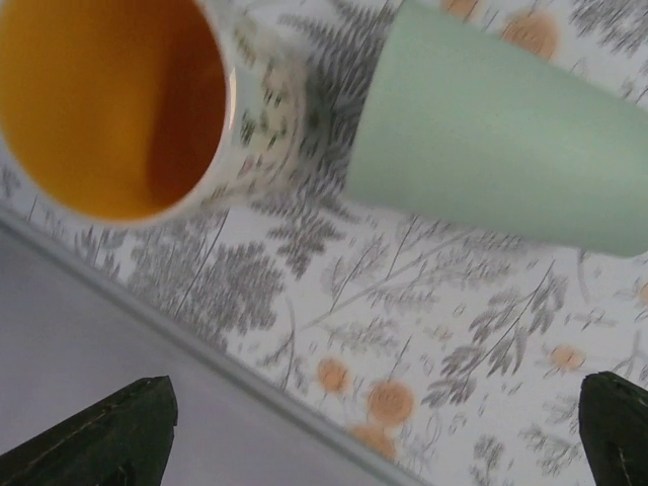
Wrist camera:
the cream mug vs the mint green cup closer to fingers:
The mint green cup
